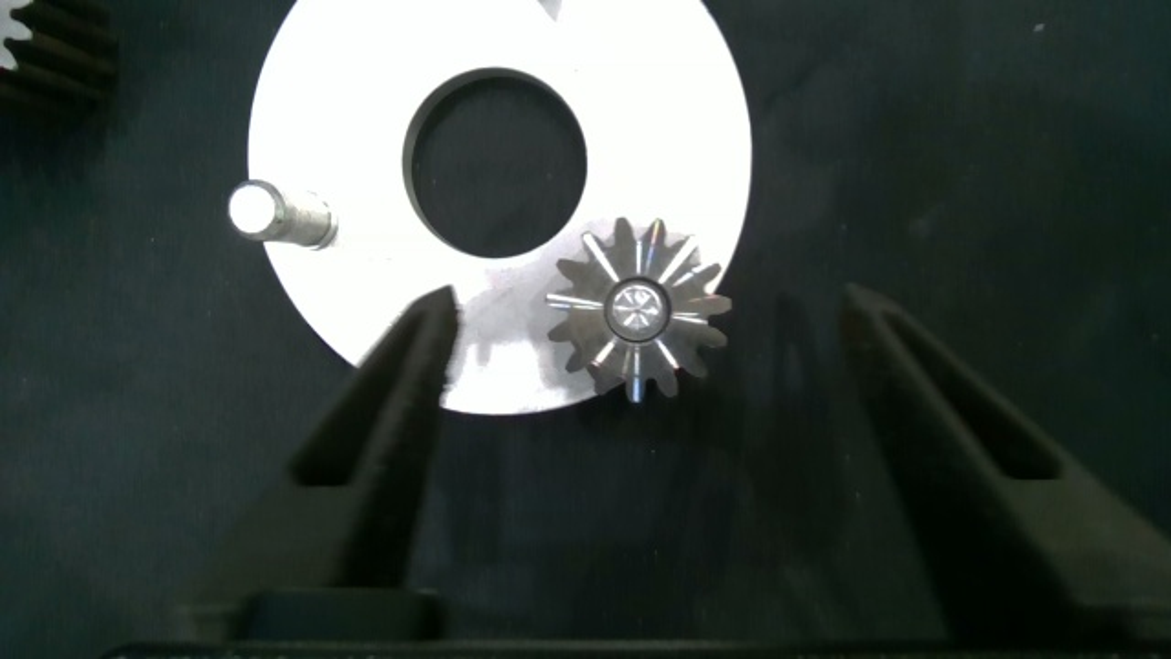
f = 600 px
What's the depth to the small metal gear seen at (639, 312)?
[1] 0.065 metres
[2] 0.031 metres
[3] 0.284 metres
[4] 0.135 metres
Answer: 4
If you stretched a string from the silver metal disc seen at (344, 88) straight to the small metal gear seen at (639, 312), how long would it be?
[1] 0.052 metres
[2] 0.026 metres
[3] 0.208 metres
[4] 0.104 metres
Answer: 4
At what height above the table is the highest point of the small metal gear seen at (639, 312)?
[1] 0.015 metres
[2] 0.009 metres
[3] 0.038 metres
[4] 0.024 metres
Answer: 3
